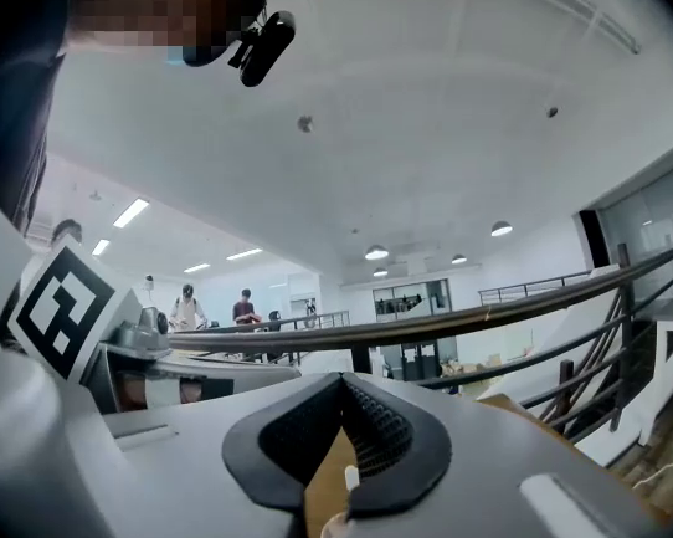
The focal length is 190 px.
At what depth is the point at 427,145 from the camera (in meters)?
2.531

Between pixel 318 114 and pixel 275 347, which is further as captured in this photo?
pixel 318 114

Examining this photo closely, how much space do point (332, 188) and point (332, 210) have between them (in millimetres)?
747

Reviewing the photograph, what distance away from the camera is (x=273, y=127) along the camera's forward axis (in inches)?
81.26

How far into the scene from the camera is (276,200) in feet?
9.321

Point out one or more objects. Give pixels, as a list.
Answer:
- cup (333, 533)

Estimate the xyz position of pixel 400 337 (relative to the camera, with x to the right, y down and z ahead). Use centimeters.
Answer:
(19.1, 20.4, 52.2)

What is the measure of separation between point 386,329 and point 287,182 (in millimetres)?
3291

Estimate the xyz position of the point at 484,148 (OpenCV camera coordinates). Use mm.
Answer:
(2558, -2132, 2410)

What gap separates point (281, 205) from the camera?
3.003 metres

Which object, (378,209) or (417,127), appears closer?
(417,127)

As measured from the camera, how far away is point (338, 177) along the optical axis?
3.177 meters

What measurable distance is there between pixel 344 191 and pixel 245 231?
2.187m

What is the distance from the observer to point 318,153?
2.621 meters

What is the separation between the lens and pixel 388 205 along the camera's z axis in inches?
162.66

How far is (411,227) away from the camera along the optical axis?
204.24 inches

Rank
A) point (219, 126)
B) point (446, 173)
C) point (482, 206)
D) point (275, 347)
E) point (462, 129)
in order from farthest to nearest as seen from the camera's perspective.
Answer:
point (482, 206) → point (446, 173) → point (462, 129) → point (219, 126) → point (275, 347)

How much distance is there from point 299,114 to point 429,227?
4607 mm
